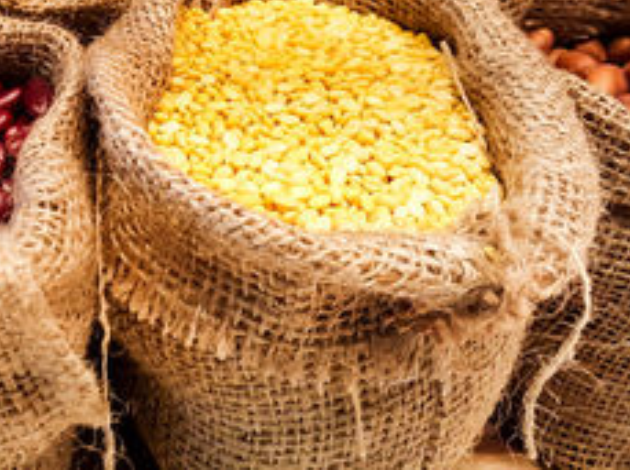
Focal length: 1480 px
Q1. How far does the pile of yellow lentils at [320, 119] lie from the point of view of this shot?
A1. Approx. 40.3 cm

